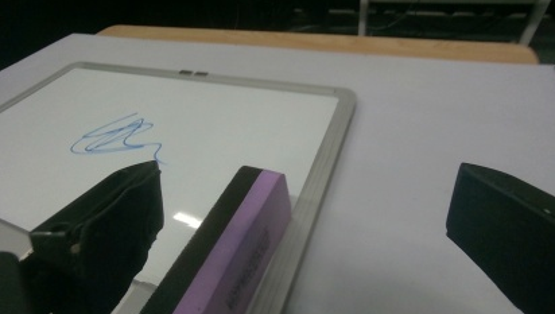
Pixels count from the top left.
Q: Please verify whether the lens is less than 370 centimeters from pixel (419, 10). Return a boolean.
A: True
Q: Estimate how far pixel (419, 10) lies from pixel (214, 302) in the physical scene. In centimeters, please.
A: 183
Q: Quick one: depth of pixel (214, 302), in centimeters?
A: 14
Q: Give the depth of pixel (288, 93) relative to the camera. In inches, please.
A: 13
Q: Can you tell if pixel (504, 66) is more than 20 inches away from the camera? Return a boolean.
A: False
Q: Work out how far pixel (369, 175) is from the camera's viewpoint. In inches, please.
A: 10
